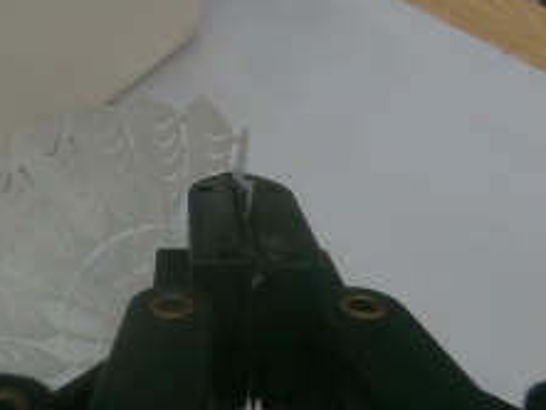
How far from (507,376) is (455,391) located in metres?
0.192

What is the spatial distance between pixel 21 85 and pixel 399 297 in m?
0.176

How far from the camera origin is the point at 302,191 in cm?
25.8

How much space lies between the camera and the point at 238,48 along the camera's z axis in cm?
30.0

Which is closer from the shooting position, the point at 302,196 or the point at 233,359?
the point at 233,359

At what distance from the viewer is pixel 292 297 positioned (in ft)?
0.265

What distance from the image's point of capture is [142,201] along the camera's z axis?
0.164 m

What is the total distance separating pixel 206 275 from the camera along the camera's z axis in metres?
0.079

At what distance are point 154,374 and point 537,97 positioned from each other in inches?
12.42

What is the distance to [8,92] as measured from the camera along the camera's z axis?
0.183 meters

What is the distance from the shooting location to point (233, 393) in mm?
81

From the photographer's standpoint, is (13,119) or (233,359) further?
(13,119)

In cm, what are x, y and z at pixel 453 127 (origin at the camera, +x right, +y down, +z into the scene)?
(9.2, -4.1, 29.8)

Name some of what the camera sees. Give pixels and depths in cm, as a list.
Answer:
- shuttlecock (53, 255): 15.3 cm

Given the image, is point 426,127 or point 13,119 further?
point 426,127

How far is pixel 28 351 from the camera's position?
0.456ft

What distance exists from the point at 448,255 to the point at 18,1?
0.204 m

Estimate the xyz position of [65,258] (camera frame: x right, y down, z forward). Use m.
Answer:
(-0.062, 0.016, 0.155)
